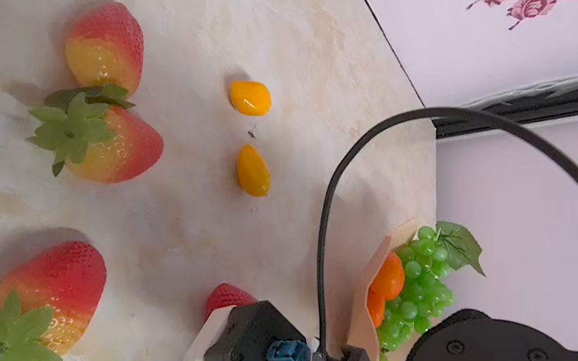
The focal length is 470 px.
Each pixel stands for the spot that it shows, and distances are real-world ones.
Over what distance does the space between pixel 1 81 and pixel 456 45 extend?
0.749m

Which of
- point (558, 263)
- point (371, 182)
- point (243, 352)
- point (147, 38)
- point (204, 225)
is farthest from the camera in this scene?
point (558, 263)

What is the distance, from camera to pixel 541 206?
2.844 ft

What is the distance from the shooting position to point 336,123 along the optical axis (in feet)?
1.741

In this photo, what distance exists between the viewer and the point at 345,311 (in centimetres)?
50.0

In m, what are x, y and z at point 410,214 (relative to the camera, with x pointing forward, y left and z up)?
(0.735, -0.187, -0.052)

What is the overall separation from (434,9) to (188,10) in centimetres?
52.2

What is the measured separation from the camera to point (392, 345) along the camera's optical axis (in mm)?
504

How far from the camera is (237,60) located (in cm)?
38.0

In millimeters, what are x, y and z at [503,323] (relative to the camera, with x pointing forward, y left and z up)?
(180, -82, -52)

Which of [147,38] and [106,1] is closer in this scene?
[106,1]

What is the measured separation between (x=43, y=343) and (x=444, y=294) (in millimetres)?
446

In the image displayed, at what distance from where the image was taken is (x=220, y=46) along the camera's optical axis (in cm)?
36.2

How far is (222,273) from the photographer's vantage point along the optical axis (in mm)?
332

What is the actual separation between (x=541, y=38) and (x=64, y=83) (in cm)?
78.8

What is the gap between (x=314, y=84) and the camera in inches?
19.62

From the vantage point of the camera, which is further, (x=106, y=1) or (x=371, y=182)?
(x=371, y=182)

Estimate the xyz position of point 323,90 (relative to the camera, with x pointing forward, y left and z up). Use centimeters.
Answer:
(51.4, -3.6, 8.7)

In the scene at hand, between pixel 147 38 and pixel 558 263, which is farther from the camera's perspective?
pixel 558 263

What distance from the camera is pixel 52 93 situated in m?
0.236

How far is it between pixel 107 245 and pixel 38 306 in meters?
0.068

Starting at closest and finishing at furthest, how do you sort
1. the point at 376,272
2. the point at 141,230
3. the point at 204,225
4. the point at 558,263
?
the point at 141,230 → the point at 204,225 → the point at 376,272 → the point at 558,263

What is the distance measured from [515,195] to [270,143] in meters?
0.657
